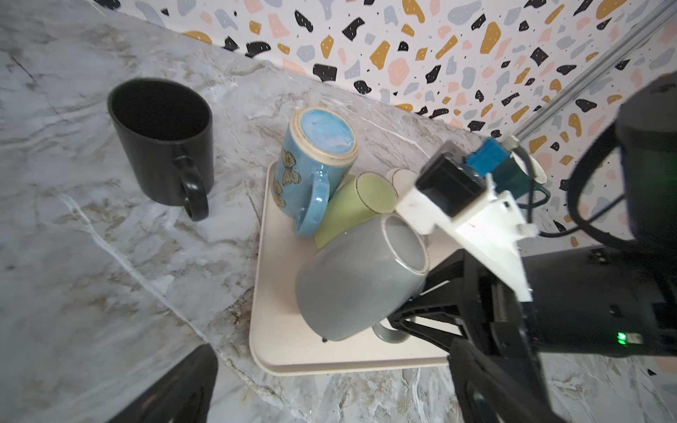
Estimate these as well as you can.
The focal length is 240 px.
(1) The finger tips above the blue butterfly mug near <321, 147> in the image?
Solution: No.
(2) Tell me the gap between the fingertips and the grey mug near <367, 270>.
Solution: Approximately 7.6 centimetres.
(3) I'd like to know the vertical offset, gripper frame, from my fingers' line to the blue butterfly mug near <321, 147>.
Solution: 4.0 centimetres up.
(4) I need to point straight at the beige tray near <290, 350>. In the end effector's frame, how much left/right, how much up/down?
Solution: 4.6 centimetres left; 13.7 centimetres down.
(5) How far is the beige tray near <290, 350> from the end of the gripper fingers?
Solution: Approximately 17.7 centimetres.
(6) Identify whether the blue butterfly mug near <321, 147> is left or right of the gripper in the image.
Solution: Left.
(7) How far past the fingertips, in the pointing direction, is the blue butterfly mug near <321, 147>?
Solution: Approximately 18.7 centimetres.
